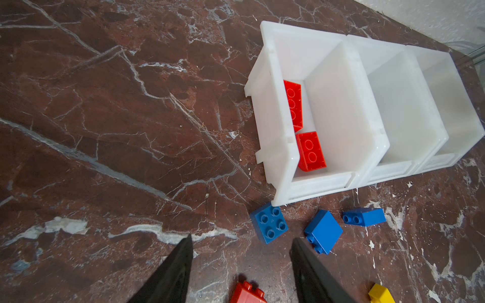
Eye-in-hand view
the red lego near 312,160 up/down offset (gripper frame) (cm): down by 3
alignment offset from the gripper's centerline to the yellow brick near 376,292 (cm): right by 18; down by 17
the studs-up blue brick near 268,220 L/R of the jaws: right
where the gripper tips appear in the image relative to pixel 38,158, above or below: below
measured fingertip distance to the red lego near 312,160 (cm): 17
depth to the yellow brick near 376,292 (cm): 22
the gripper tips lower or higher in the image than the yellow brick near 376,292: higher
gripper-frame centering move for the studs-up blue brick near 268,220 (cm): right by 3; down by 6
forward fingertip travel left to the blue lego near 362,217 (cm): 10
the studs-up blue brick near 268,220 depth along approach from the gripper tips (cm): 7
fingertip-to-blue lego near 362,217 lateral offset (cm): right by 16
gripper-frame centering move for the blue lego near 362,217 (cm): right by 16; down by 8
